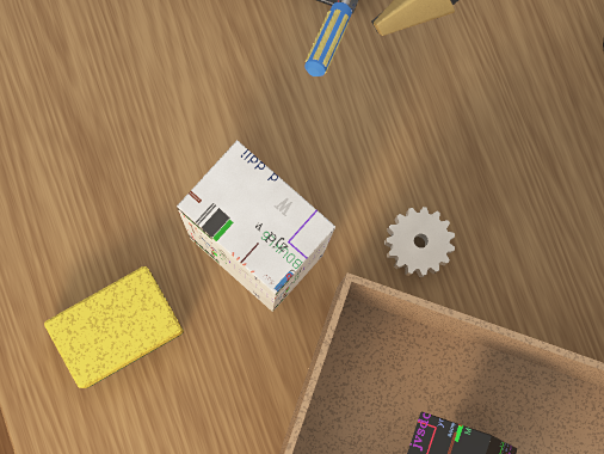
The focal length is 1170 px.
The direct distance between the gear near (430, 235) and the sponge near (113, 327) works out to two hundred seventy-eight millimetres.
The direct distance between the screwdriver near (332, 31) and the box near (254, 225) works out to one hundred fifty-five millimetres.
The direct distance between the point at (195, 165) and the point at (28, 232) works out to one hundred fifty-six millimetres.
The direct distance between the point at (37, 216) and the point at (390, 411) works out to three hundred forty-eight millimetres.
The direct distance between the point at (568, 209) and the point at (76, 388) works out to four hundred fifty-three millimetres.
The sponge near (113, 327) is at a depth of nine hundred sixty-two millimetres.
